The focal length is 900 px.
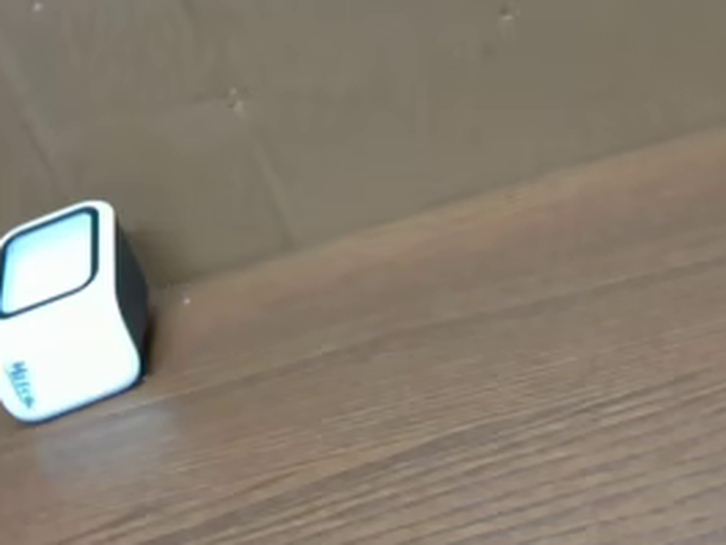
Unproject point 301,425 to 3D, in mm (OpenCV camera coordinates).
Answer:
(-31, 78, 464)

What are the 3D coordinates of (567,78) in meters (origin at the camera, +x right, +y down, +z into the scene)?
(0.138, -0.130, 0.589)

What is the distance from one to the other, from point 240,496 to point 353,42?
1.017 feet

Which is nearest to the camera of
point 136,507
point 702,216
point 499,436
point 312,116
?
point 499,436

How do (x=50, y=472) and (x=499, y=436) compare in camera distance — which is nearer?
(x=499, y=436)

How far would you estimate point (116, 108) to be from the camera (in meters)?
0.631

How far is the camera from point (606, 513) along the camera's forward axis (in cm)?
33.9

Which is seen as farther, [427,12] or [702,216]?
[427,12]

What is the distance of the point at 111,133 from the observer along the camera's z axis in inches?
25.23

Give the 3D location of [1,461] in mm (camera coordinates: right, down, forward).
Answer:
(-213, 111, 542)

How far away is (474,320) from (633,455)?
14.8cm

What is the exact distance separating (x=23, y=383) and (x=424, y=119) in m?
0.308

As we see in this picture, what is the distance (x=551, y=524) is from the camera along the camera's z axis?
1.134 feet

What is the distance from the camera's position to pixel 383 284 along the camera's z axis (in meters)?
0.565

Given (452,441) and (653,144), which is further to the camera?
(653,144)

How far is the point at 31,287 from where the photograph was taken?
57.2cm

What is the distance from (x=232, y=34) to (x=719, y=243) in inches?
13.33

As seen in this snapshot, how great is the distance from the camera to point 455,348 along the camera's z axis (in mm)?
474

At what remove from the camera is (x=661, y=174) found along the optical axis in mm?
559

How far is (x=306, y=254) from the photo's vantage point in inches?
25.44

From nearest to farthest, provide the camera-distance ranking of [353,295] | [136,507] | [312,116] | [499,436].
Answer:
[499,436] → [136,507] → [353,295] → [312,116]

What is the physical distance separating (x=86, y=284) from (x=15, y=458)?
0.357 feet

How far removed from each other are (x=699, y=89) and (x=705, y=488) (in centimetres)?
33.8
